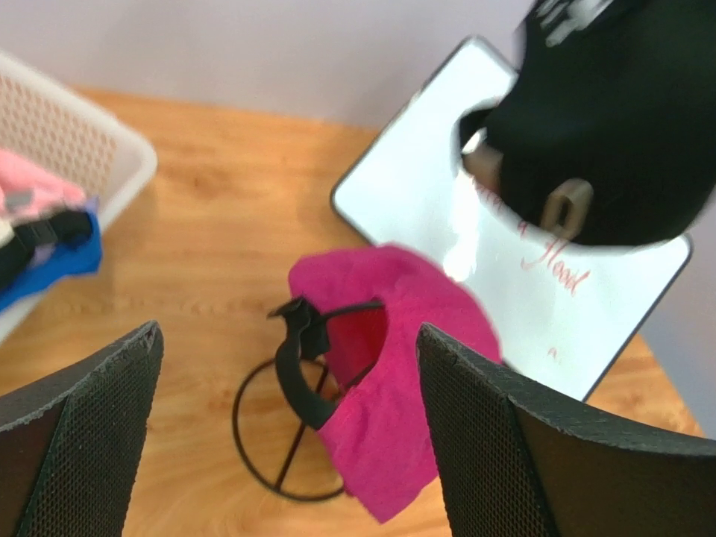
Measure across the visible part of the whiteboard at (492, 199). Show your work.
Actual span: about 41.6 cm
Edge pixels: (397, 115), (637, 328)
Apparent span = sqrt((637 - 397)^2 + (328 - 115)^2) = 321 px
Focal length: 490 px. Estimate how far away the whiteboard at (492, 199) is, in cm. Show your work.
Distance from the camera = focal length * actual span / apparent span = 490 * 41.6 / 321 = 63.5 cm
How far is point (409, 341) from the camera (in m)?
0.267
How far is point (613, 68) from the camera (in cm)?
16.8
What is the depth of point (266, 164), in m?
0.667
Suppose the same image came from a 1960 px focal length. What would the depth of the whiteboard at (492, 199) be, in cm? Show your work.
Distance from the camera = focal length * actual span / apparent span = 1960 * 41.6 / 321 = 254.0 cm
